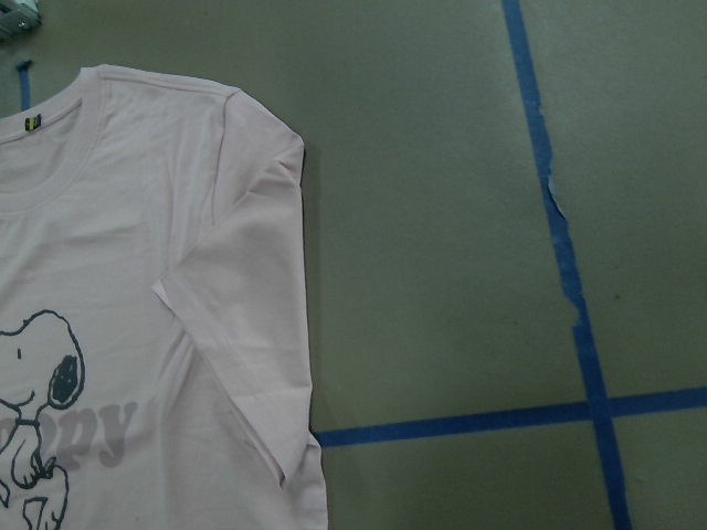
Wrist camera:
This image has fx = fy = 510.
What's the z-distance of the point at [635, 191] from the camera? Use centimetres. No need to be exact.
28 cm, roughly.

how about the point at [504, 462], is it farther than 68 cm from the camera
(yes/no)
no

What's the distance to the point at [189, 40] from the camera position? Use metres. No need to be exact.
It's roughly 0.40 m from the lens.

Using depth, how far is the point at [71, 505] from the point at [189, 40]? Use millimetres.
Around 359 mm.

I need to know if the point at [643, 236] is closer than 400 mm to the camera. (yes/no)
yes

